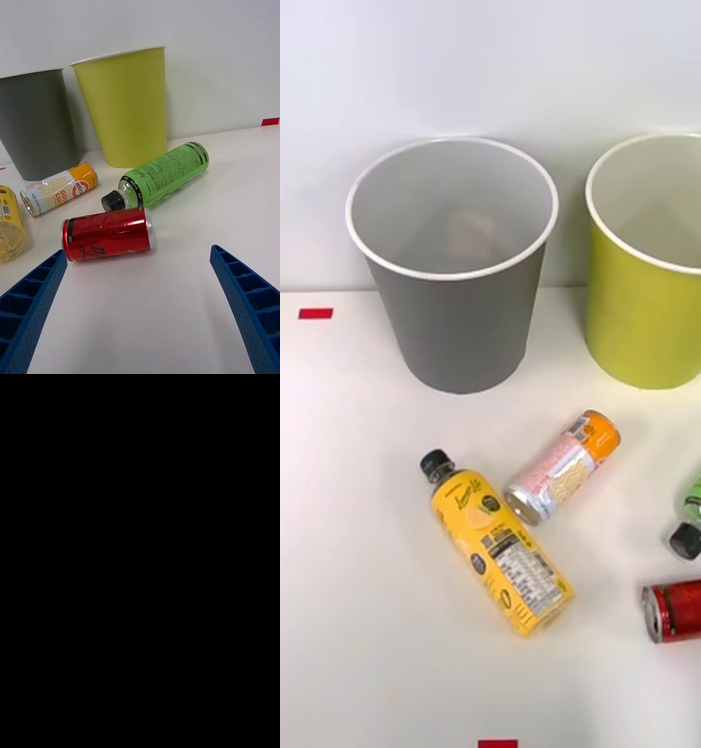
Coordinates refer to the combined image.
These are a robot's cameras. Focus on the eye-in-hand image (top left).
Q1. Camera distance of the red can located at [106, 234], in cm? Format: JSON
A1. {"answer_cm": 25.7}

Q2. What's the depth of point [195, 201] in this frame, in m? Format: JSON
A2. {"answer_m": 0.362}

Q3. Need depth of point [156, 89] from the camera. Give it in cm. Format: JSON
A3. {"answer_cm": 46.1}

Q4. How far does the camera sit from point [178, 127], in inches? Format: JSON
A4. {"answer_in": 25.6}

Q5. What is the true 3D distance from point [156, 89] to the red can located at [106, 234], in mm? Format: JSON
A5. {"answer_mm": 332}

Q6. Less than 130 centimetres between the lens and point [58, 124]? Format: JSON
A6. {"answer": true}

